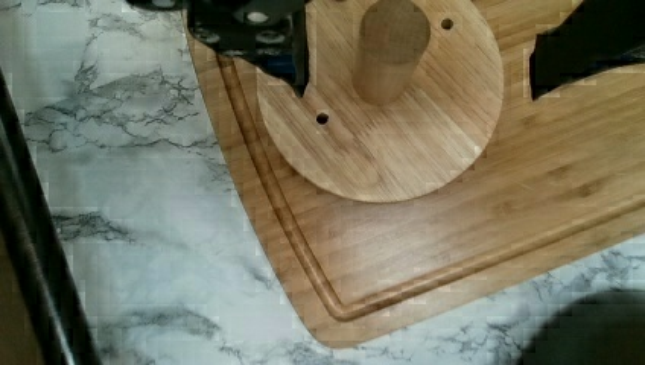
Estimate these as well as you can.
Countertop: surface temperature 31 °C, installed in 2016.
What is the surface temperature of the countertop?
31 °C
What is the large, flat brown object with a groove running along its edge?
It is a wooden cutting board.
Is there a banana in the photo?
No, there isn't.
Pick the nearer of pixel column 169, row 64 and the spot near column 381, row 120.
The closer one is the spot near column 381, row 120.
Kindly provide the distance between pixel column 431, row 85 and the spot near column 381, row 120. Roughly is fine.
I get 4 cm.
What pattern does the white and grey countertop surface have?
Marbled
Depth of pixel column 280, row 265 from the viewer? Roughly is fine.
Roughly 28 cm.
